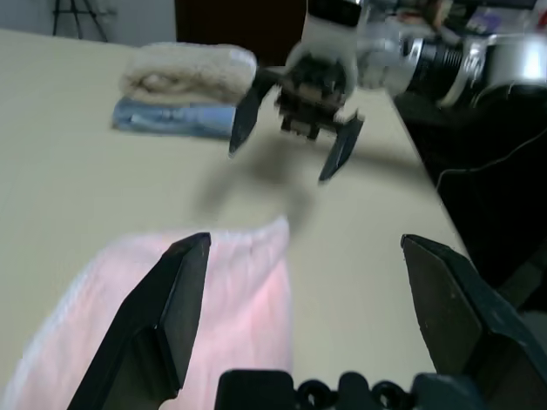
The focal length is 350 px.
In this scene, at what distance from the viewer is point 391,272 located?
31.8cm

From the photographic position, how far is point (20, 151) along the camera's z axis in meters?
0.389

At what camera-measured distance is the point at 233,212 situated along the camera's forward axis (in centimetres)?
35.4

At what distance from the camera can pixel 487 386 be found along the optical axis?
74 mm

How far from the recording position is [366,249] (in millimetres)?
336

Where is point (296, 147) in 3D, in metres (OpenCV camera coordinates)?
(0.032, -0.079, 0.475)

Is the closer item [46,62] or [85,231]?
[85,231]

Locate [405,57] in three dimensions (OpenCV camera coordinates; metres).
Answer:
(0.129, -0.144, 0.336)

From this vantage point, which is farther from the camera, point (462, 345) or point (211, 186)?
point (211, 186)

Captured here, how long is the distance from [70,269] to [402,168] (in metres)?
0.401

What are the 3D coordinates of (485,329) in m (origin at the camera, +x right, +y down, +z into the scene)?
(0.045, 0.026, 0.072)

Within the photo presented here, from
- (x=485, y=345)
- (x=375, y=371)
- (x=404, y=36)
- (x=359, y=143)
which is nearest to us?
(x=485, y=345)

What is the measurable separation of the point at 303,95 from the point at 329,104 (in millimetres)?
25

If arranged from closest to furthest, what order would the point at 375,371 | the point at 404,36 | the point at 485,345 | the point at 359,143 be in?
the point at 485,345 → the point at 375,371 → the point at 404,36 → the point at 359,143

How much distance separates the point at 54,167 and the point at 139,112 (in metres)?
0.123

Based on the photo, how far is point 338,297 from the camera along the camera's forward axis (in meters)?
0.288

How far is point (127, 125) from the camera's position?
454 millimetres

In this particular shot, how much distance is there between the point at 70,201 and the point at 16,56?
46.7 cm

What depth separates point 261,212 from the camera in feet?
1.179

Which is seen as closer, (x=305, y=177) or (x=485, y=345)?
(x=485, y=345)

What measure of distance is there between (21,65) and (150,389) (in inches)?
27.63

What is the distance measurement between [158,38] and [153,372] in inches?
93.42

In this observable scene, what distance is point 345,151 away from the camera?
0.292 m
